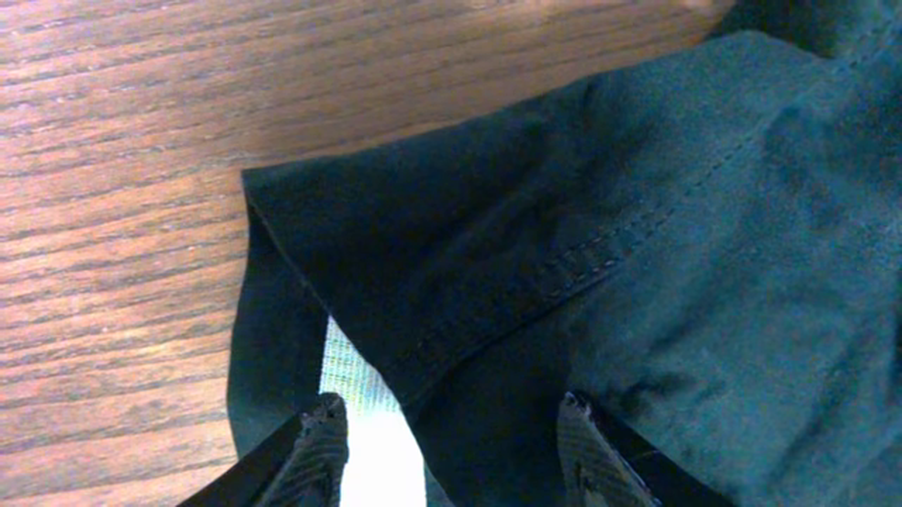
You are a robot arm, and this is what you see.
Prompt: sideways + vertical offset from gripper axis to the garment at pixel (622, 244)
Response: Go 0.041 m to the right and 0.026 m up.

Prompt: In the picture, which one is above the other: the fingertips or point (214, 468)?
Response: In the picture, the fingertips are above point (214, 468).

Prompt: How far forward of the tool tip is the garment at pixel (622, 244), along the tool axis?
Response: Still 0.029 m.

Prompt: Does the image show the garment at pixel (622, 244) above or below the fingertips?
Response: In the image, the garment at pixel (622, 244) is above the fingertips.

